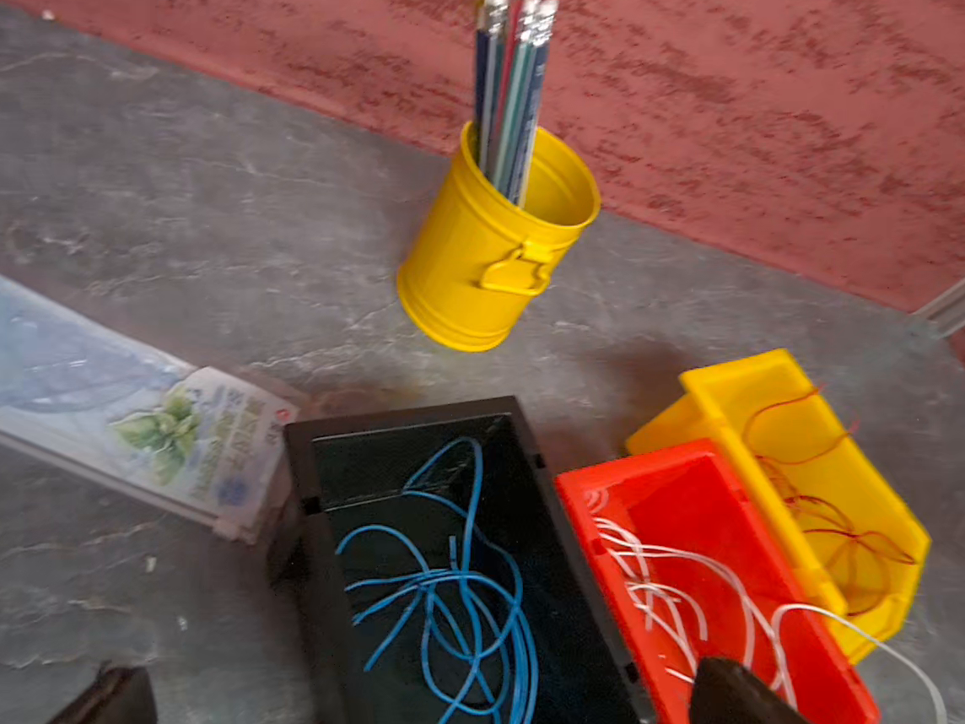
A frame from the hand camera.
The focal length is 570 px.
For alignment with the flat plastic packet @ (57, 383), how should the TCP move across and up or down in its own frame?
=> You'd move 0.180 m left and 0.045 m down.
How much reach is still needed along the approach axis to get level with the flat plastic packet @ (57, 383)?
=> About 0.186 m, forward only.
